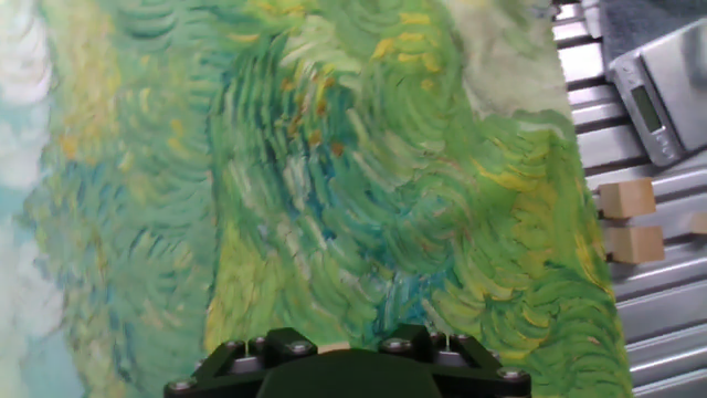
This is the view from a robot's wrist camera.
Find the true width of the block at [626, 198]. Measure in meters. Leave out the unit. 0.029
